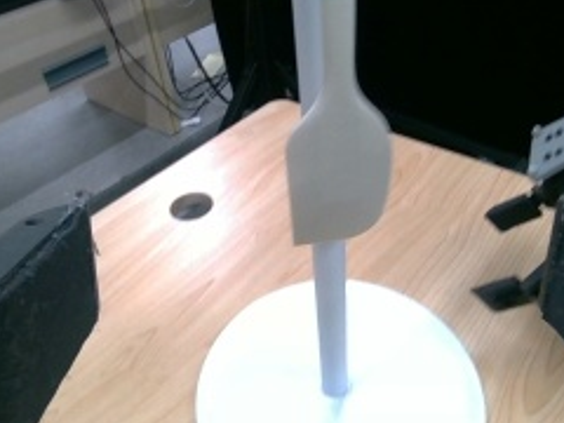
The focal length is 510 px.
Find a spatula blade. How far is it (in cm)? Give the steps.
Pixel: (339, 165)
Endpoints: (287, 170), (388, 161)
Span in the image = √((388 - 287)² + (170 - 161)²) = 101 px
Real span ≈ 4.5 cm
Distance = focal length · real span / span in the image = 510 · 4.5 / 101 = 22.7 cm
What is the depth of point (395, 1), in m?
1.35
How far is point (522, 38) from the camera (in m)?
1.18
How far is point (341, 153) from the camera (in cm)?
21.8
